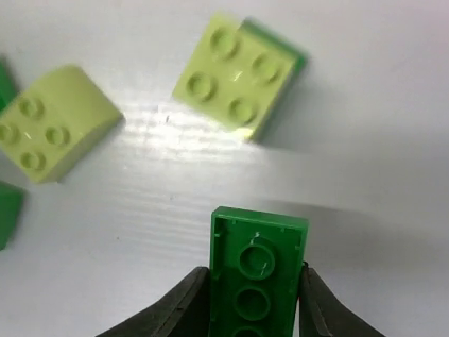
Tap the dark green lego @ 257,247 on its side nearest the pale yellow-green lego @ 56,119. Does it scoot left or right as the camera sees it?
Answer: right
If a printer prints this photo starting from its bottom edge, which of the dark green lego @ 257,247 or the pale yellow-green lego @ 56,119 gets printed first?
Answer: the dark green lego
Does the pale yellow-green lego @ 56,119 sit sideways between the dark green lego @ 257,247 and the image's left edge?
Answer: yes
